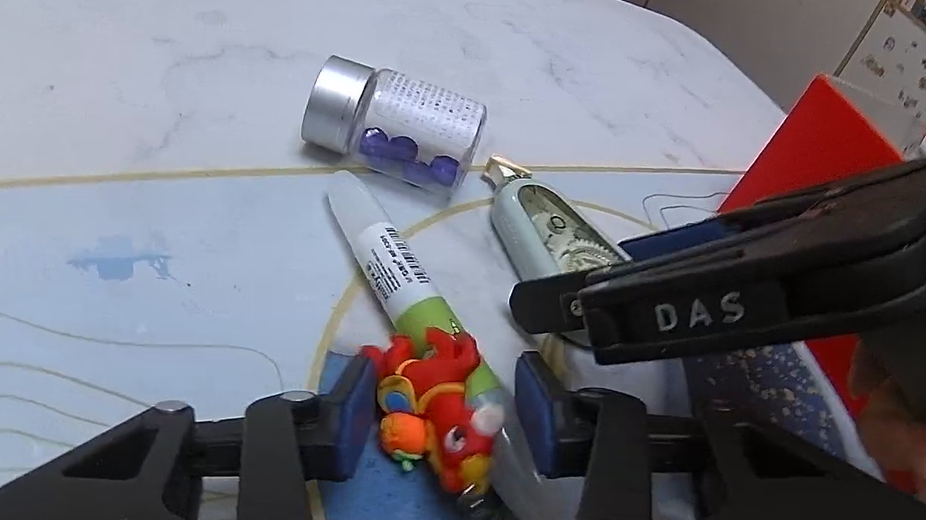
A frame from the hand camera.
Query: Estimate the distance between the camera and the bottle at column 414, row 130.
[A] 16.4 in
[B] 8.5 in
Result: B
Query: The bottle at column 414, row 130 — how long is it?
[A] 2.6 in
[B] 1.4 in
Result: A
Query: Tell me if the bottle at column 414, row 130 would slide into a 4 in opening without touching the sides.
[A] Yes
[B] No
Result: A
